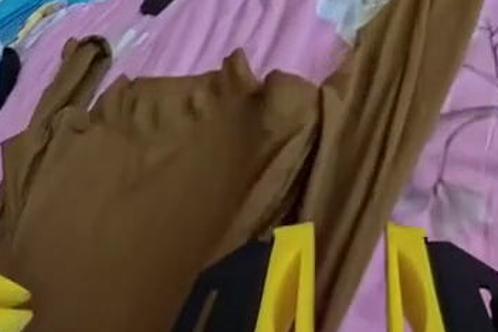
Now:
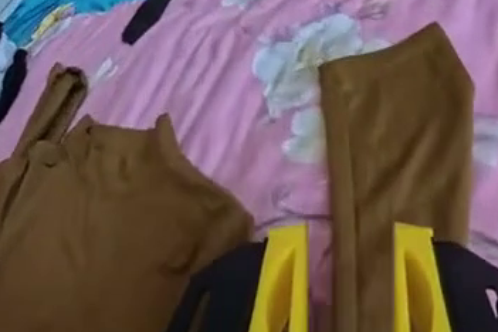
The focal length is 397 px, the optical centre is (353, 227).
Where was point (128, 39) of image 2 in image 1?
[149, 11]
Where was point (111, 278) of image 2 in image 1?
[192, 212]
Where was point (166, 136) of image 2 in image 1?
[243, 69]
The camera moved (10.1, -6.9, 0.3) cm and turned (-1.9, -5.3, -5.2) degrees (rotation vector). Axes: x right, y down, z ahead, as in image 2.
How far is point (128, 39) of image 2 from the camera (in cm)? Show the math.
In image 1: (149, 11)
Lens distortion: too large to triangulate
Estimated depth ≈ 44.2 cm
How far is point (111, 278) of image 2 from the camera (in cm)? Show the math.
In image 1: (192, 212)
Lens distortion: too large to triangulate
Estimated depth ≈ 27.7 cm
